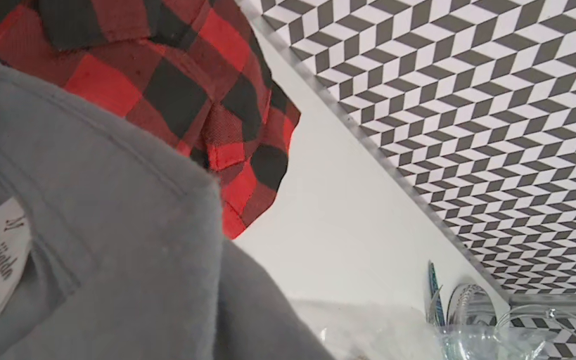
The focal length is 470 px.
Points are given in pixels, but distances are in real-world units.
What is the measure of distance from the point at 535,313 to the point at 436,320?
1.104 ft

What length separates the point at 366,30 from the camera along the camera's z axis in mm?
521

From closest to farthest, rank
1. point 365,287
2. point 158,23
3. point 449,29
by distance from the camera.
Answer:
1. point 158,23
2. point 449,29
3. point 365,287

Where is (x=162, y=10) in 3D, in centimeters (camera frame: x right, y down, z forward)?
(-9.3, -11.7, 33.7)

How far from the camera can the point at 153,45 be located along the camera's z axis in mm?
319

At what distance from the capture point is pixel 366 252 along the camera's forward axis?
26.20 inches

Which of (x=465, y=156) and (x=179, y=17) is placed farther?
(x=465, y=156)

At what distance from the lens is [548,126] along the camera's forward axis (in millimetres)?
601

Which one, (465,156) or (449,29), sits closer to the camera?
(449,29)

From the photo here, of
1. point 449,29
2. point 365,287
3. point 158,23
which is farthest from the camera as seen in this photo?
point 365,287

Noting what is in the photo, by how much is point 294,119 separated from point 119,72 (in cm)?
20.5

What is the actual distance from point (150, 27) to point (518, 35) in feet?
1.172

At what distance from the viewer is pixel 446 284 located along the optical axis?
2.725 feet

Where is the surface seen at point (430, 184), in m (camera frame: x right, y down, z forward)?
(0.191, 0.006, 0.736)

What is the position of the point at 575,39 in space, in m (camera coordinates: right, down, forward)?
(0.252, -0.121, 0.500)

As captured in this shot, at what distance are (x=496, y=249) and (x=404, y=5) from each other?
51.3 centimetres

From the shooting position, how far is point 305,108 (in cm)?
59.2

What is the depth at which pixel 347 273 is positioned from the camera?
0.626 meters

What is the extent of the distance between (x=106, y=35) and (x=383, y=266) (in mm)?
514

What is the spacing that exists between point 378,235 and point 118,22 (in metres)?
0.489

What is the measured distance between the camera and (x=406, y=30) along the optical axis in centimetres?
51.5

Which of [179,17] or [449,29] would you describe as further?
[449,29]

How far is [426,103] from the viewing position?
1.966ft
